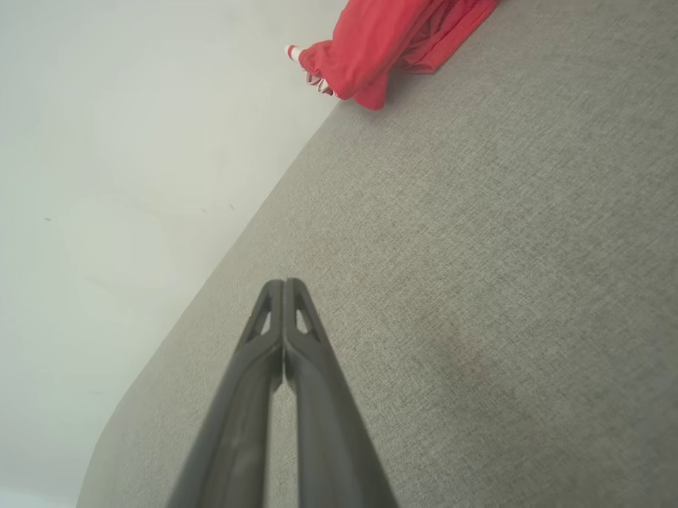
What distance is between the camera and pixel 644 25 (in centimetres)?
17.9

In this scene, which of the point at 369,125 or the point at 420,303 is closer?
the point at 420,303

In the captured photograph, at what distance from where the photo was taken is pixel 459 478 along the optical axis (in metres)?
0.14

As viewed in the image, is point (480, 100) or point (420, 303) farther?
point (480, 100)

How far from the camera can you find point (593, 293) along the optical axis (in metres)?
0.14

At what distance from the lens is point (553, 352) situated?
0.450 feet

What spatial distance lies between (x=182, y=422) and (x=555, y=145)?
356 mm

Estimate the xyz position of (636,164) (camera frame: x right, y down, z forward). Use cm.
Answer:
(11.7, -3.5, 15.0)

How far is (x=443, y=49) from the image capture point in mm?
277

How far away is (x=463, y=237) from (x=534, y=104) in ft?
0.27

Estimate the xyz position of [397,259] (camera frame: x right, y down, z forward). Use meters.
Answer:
(0.034, 0.004, 0.215)

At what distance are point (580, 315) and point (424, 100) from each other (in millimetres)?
211

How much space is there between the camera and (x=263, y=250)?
1.294 ft

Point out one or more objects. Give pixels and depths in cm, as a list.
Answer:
- garment (388, 42): 26.5 cm

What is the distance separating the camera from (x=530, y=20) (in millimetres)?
243

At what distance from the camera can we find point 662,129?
5.87 inches

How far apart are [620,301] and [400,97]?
0.25 meters

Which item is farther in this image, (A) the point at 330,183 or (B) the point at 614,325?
(A) the point at 330,183
